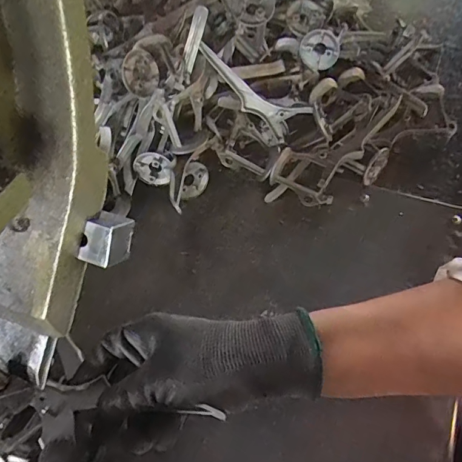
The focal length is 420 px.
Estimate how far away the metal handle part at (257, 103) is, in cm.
44.7
